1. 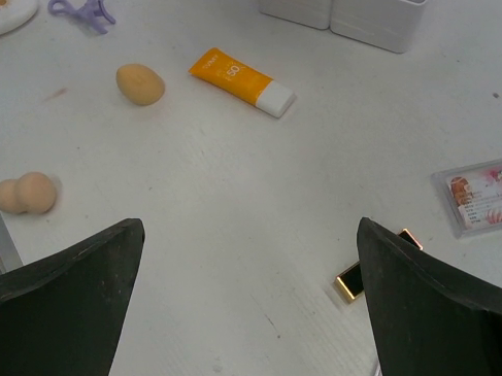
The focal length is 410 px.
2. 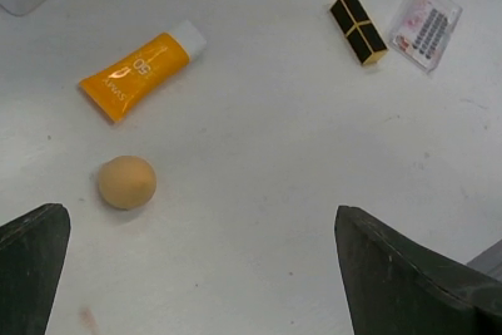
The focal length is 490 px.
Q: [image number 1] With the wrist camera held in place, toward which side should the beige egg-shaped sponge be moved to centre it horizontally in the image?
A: Right
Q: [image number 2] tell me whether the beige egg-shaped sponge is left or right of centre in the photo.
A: Left
